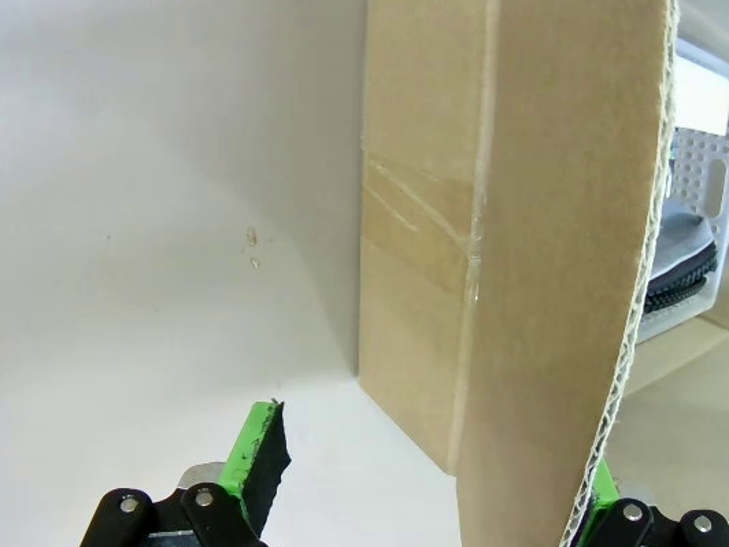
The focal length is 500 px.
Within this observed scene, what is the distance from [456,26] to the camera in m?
0.147

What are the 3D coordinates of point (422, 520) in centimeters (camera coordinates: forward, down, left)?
(39.2, 21.3, -4.9)

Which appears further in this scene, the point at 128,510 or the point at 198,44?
the point at 198,44

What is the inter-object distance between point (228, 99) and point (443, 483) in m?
0.333

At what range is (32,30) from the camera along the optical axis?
16.9 cm

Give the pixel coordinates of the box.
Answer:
(696, 237)

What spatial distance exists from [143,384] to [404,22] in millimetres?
220

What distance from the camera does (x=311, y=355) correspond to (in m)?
0.290

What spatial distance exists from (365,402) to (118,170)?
20.6 cm

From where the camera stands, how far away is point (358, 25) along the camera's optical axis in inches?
9.47

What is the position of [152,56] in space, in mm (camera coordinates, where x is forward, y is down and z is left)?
(201, -101, 98)

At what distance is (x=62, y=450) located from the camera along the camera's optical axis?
0.230 m

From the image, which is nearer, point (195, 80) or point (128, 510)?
point (128, 510)

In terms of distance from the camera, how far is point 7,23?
0.162 meters

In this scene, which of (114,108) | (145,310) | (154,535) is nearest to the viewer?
(154,535)

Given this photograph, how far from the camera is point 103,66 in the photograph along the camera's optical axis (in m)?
0.192

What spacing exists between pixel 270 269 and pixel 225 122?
8.1 centimetres

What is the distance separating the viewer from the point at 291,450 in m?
0.304
